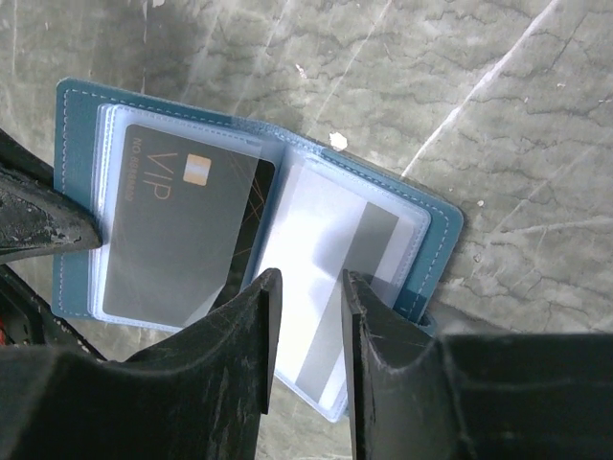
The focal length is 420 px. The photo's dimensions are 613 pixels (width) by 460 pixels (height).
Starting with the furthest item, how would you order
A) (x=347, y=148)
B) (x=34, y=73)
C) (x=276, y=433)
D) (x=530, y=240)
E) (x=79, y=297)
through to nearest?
(x=34, y=73) > (x=276, y=433) > (x=79, y=297) > (x=347, y=148) > (x=530, y=240)

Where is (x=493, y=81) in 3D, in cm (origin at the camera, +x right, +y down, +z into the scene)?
(5.5, -4.3, 11.8)

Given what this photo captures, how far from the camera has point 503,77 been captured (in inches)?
4.56

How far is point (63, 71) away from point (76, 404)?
271 mm

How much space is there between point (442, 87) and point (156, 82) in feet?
0.47

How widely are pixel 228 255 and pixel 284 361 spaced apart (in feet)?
0.17

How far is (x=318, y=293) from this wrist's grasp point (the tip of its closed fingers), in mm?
17

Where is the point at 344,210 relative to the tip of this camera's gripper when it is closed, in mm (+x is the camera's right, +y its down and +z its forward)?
(12, -25, 3)

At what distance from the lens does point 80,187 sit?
0.522 feet

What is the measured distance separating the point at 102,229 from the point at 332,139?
0.317 feet

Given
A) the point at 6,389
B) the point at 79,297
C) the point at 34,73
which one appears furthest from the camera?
the point at 34,73

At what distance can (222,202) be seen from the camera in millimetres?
163

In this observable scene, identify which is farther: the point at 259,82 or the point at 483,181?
the point at 259,82

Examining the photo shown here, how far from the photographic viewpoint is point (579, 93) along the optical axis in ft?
0.35

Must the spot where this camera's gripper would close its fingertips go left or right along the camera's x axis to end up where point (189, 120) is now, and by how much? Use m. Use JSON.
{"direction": "left", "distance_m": 0.044}

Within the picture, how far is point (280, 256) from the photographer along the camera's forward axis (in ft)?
0.57

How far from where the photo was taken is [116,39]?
215 mm

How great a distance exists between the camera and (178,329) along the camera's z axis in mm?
186

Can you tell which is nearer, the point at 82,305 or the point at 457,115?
the point at 457,115

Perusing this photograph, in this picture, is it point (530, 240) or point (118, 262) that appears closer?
point (530, 240)

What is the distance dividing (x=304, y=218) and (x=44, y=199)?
3.75 inches

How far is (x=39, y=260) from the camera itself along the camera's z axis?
0.35 meters

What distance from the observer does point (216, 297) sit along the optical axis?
7.09 inches

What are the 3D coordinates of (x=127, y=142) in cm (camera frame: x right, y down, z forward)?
(-6.4, -3.1, 15.1)

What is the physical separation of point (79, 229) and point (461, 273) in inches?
5.55

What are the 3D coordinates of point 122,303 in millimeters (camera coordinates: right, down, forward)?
(-78, 31, 179)

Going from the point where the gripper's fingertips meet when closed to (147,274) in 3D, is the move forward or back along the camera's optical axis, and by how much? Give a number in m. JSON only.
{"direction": "forward", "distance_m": 0.025}
